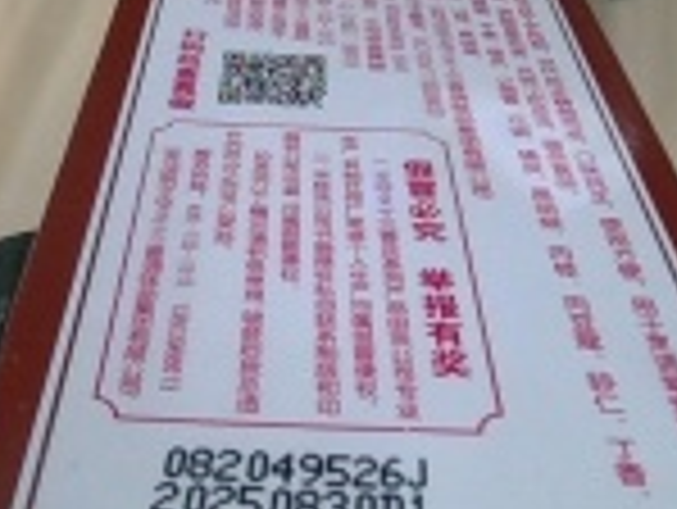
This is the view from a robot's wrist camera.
Figure out whether the spot at pixel (642, 165) or the spot at pixel (393, 406) is nearer the camera. Answer: The spot at pixel (393, 406) is the nearer one.
Figure out whether the spot at pixel (129, 138) or the spot at pixel (233, 493) is nearer the camera. Answer: The spot at pixel (233, 493) is the nearer one.
Let me know the depth of the flat rectangular box at (379, 284). Roughly is fine. Answer: Approximately 77 millimetres.
The spot at pixel (233, 343) is less than 33 millimetres from camera, true? Answer yes or no. Answer: No
How far apart are the spot at pixel (11, 415) and the spot at pixel (233, 343) in real space, point to point? Roughly is fine. Answer: About 16 millimetres.
I'd like the distance from the camera to the spot at pixel (529, 365). Roughly is fine. Answer: The spot at pixel (529, 365) sits about 72 millimetres away.
Estimate depth: the spot at pixel (11, 415). Roughly is fine. Answer: 64 millimetres from the camera.
